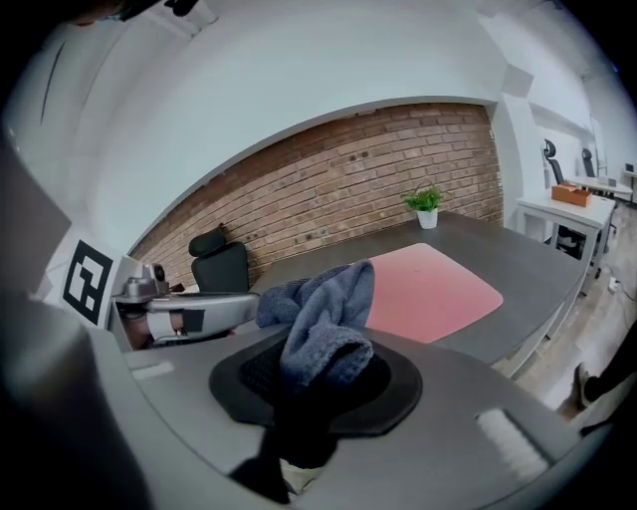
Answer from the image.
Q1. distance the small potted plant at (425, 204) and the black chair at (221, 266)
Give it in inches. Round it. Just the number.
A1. 48

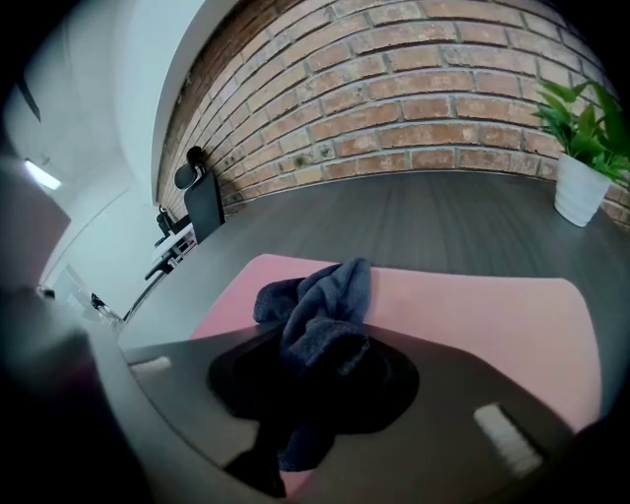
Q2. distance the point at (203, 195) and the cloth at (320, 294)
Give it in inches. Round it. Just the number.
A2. 33

